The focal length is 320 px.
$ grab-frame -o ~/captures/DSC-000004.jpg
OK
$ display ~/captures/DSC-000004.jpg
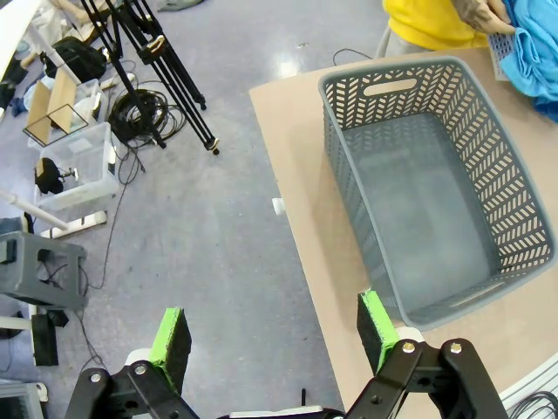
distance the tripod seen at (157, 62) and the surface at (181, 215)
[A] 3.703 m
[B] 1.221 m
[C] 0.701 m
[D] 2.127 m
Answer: C
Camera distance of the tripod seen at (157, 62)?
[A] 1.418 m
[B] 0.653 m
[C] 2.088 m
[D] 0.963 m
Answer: D
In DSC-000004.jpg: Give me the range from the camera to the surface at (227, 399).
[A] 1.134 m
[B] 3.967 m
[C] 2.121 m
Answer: A
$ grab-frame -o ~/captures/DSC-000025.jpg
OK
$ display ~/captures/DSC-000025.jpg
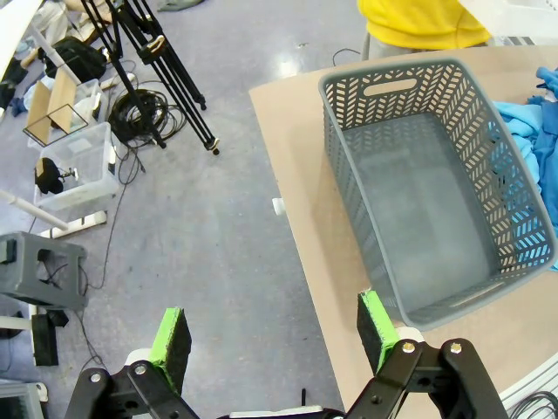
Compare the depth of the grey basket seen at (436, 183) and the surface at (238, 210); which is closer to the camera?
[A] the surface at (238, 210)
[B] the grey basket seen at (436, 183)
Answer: B
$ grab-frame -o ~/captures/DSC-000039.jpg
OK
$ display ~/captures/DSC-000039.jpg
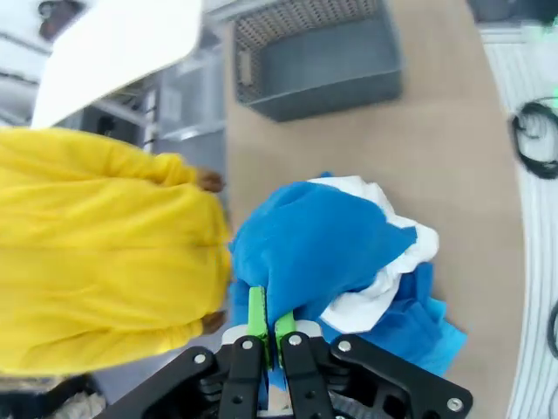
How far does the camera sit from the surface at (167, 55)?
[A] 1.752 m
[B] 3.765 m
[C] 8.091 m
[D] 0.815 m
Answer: D
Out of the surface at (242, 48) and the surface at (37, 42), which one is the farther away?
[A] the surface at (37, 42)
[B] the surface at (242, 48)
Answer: A
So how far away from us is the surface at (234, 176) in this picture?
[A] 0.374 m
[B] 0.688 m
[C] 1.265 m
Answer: B
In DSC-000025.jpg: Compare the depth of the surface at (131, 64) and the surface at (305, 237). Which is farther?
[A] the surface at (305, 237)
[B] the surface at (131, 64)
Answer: B
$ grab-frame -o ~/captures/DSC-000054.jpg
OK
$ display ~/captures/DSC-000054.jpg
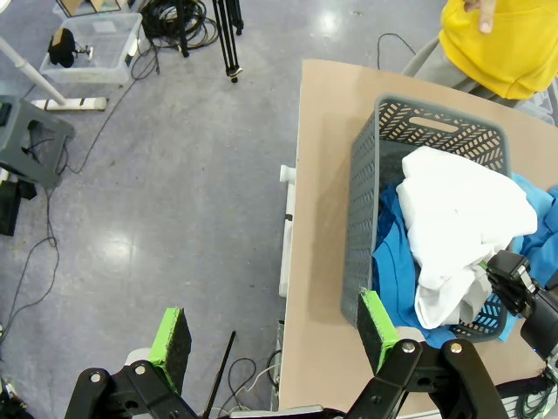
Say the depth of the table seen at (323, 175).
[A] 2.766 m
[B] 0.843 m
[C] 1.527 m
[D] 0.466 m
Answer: D
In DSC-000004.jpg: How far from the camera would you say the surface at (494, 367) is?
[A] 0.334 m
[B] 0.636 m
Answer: A
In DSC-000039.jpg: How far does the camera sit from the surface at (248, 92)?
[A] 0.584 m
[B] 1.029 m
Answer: A
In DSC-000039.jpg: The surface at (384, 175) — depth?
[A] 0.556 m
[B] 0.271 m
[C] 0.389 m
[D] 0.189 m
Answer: A
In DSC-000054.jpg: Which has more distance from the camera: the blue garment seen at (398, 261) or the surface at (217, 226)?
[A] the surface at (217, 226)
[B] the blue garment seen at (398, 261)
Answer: A
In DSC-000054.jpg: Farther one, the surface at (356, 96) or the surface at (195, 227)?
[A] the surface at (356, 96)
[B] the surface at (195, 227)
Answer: B
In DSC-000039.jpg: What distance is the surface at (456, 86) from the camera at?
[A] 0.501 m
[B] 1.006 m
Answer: A
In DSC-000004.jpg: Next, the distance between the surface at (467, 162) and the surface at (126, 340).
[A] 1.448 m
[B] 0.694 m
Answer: A
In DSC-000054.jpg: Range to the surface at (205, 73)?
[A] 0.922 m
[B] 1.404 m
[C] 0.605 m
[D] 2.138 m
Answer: B
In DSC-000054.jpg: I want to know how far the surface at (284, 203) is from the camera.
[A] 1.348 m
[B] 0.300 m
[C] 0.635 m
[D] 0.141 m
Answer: A
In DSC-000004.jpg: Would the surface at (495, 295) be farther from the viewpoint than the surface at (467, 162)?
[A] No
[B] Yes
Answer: A
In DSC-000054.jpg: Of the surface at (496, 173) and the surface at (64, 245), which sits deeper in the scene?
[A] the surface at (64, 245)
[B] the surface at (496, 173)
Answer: A
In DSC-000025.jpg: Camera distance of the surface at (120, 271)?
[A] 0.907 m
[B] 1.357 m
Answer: B
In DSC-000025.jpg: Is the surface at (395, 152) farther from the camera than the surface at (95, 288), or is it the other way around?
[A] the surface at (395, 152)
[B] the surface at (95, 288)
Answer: B
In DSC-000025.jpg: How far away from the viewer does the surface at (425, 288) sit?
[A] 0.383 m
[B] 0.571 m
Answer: A
